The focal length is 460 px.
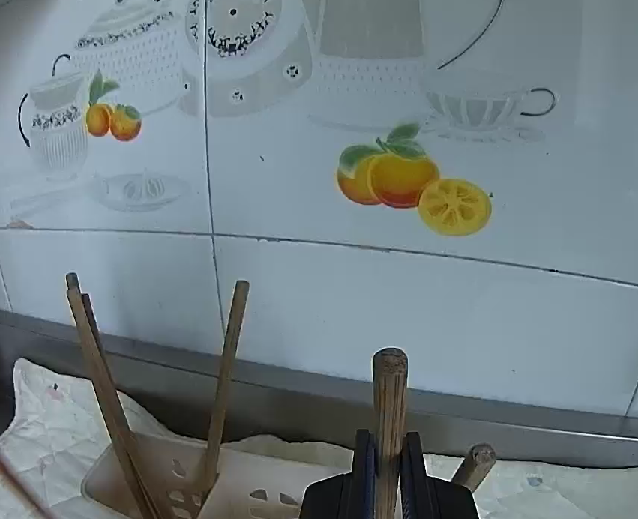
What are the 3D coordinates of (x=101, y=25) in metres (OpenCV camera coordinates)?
(-0.183, -0.197, 0.317)

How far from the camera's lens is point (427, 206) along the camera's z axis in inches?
11.28

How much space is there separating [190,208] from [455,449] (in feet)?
0.89

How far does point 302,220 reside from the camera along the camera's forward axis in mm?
319

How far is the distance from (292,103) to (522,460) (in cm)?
30.0

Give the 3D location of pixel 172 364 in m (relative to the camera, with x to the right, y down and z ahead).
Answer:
(-0.130, 0.088, 0.385)

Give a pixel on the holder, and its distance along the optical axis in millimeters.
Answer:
(110, 482), 226 millimeters

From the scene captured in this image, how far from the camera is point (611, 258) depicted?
9.98 inches

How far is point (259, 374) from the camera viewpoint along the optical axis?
14.34 inches

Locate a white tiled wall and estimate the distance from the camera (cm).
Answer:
(533,285), 27.9 cm

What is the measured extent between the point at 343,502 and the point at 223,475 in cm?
18.7

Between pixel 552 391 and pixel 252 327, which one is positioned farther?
pixel 252 327

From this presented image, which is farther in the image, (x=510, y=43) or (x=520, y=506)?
(x=520, y=506)

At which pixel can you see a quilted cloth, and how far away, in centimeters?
[600, 510], 27.0 centimeters

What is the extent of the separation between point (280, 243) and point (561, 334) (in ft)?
0.68

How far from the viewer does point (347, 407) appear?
13.15 inches

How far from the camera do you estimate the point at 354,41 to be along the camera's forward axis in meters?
0.27

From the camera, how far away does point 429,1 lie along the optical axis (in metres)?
0.24

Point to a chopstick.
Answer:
(388, 412)

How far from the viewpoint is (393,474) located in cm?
10.9

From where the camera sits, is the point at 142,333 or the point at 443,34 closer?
the point at 443,34
